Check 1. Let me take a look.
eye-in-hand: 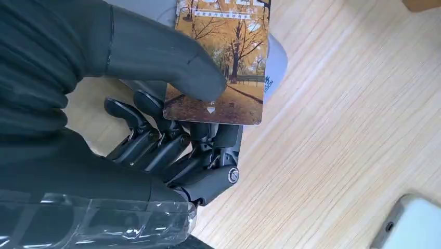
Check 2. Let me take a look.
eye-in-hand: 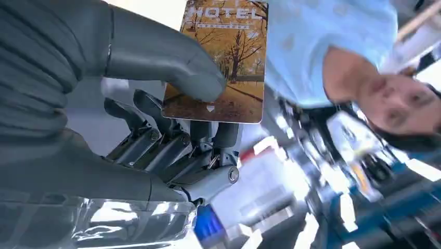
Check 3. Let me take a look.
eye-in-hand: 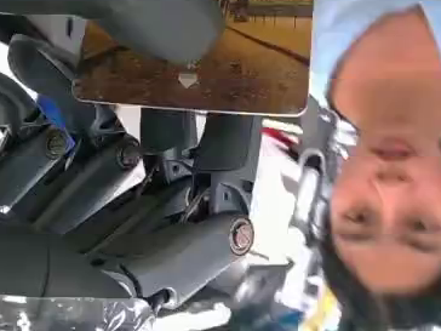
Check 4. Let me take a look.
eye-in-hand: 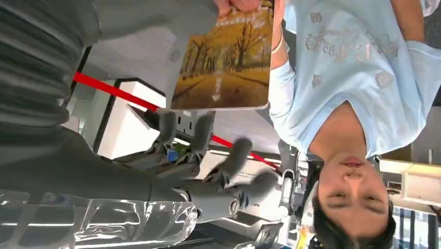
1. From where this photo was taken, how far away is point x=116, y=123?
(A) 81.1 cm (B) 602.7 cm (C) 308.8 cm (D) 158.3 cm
C
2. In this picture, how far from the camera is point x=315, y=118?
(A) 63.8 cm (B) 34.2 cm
A
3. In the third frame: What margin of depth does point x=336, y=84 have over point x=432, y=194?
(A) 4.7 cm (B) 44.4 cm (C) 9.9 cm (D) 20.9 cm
C
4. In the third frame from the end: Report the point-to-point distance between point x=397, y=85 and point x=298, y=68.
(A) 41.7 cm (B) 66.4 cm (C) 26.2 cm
C
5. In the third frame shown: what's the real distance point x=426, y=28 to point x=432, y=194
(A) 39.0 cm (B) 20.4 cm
B
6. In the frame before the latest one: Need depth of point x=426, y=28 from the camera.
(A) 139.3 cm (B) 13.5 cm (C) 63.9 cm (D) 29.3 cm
C
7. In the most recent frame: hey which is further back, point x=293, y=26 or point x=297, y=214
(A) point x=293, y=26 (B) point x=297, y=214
B
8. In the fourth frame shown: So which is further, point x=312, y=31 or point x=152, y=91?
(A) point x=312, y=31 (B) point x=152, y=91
B
